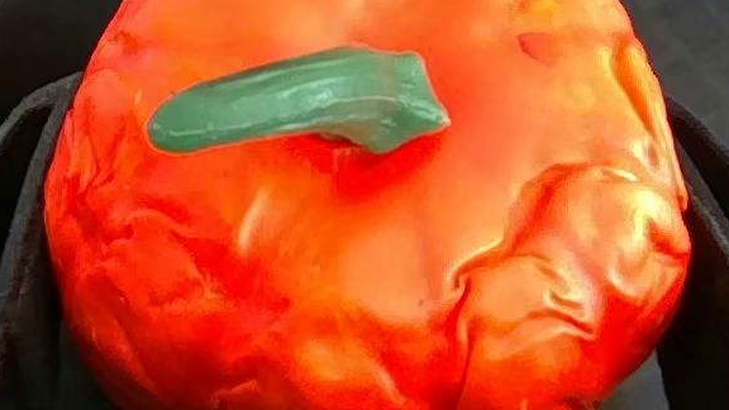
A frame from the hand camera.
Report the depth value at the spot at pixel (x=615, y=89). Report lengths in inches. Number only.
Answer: 3.5
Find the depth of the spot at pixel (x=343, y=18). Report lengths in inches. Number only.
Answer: 3.5
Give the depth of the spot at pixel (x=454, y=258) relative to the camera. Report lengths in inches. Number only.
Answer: 3.1
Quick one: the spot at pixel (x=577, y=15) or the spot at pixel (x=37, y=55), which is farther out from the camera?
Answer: spot at pixel (x=37, y=55)
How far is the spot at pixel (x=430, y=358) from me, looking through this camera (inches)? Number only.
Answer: 3.0
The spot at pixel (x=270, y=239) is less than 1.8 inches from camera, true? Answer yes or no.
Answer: no
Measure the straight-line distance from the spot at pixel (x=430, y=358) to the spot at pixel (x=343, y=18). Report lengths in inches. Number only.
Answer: 1.5
